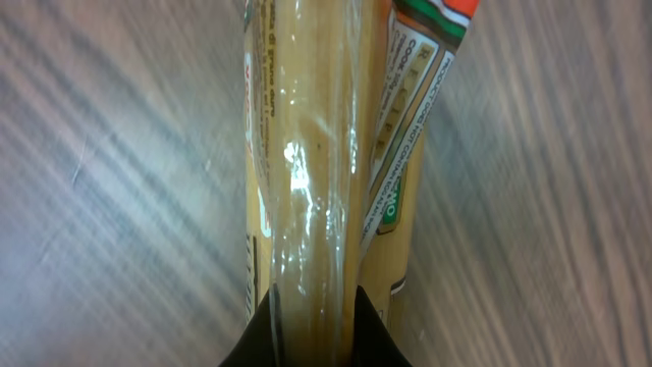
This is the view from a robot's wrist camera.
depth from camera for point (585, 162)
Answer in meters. 0.120
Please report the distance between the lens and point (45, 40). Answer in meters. 0.120
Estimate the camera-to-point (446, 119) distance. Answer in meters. 0.119
